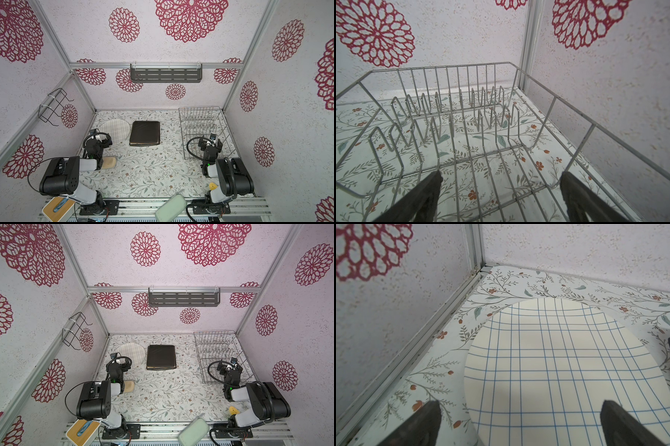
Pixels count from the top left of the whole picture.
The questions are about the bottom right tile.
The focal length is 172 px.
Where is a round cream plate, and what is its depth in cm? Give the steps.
Pixel: (555, 372)
Edges: (464, 382), (666, 382)
Size in pixels = 666 − 464 = 202 px
Actual size ≈ 25.0 cm
Depth = focal length × actual size ÷ size in pixels = 172 × 25.0 ÷ 202 = 21.3 cm
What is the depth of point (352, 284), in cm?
21.5
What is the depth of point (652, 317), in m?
0.314
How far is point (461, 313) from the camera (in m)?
0.306
